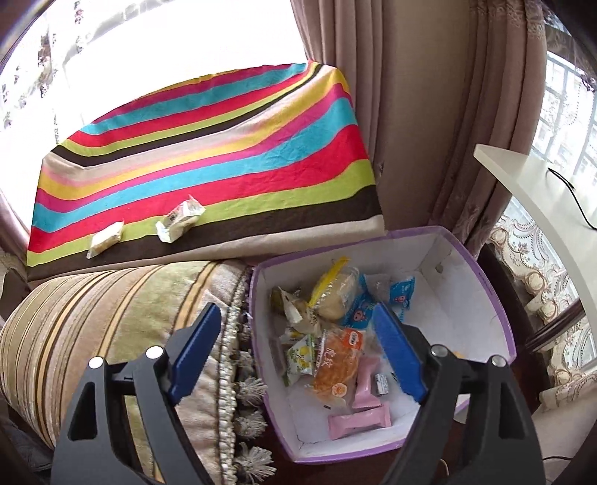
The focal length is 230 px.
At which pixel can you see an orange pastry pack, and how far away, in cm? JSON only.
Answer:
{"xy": [337, 363], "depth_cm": 25.7}

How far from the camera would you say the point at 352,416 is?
23.1 cm

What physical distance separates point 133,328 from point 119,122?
780mm

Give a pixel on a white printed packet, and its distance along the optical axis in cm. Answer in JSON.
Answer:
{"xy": [180, 219], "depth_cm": 28.4}

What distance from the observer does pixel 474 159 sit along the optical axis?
21.16 inches

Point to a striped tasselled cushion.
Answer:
(93, 316)

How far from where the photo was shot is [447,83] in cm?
47.3

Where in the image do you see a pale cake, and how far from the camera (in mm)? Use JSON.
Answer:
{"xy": [106, 238], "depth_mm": 280}

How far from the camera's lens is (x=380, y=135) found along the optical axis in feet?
2.002

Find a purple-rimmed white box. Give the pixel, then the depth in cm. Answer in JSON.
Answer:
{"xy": [463, 269], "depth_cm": 28.8}

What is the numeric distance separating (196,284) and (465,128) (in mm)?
896

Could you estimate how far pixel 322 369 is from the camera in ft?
0.840

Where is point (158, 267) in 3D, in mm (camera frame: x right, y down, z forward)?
(-166, 26, 238)

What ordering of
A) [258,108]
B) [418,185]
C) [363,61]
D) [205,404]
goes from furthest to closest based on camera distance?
[418,185]
[258,108]
[363,61]
[205,404]

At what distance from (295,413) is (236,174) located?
0.391 m

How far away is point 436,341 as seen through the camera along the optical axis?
0.998ft

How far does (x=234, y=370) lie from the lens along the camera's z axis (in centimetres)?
18.1

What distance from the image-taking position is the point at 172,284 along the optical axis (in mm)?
206

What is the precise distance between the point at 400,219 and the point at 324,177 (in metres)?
0.707

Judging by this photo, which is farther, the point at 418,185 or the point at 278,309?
the point at 418,185

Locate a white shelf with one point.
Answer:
(541, 194)

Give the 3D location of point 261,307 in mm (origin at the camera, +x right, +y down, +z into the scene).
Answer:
(-46, 79, 282)

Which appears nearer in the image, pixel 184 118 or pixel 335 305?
pixel 335 305
